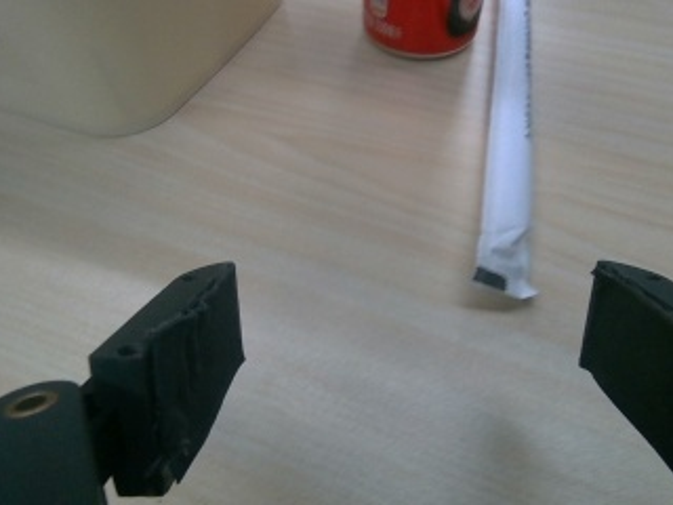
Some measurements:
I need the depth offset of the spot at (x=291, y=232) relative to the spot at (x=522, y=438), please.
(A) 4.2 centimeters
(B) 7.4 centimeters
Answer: (A)
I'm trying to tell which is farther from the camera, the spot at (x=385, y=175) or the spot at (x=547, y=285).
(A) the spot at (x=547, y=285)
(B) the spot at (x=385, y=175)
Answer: (B)
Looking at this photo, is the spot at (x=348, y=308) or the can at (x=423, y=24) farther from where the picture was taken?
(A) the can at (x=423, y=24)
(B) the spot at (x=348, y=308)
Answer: (A)
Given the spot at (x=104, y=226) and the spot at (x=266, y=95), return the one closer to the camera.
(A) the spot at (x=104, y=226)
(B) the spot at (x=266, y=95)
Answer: (A)
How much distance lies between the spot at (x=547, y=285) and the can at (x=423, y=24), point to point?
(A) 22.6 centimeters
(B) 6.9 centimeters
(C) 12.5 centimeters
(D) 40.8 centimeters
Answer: (C)
